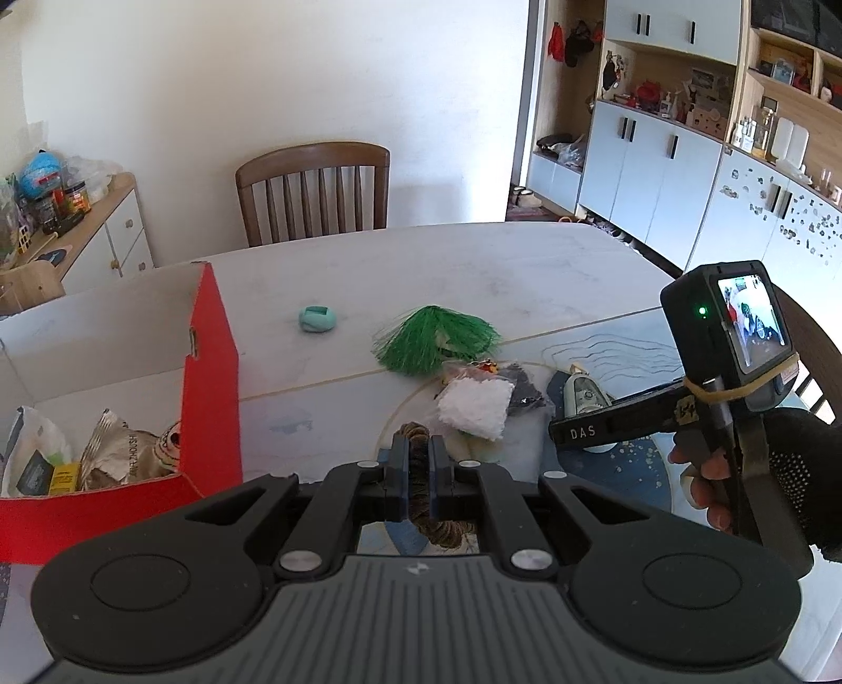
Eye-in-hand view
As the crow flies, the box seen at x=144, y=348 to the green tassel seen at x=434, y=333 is 11.1 in.
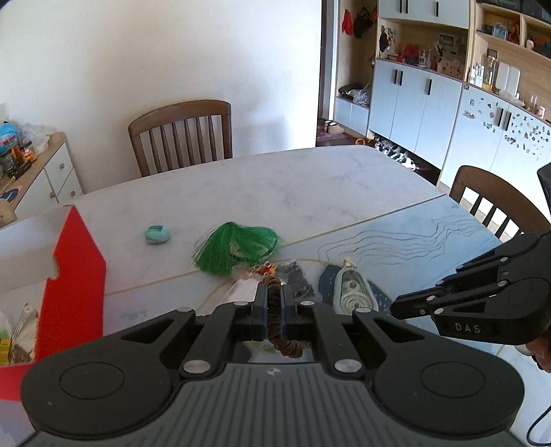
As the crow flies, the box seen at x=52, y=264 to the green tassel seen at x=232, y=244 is 8.3 in.
